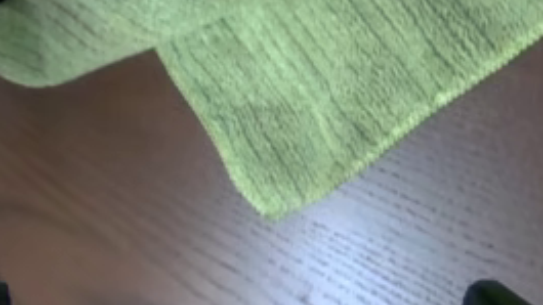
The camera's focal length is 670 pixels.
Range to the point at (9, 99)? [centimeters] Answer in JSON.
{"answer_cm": 37.5}
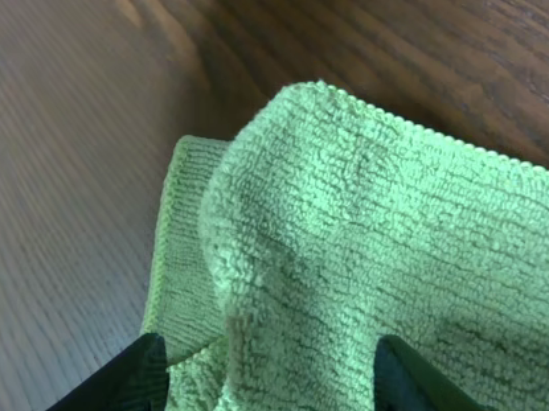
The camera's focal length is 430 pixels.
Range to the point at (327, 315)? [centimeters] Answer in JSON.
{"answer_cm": 12.0}
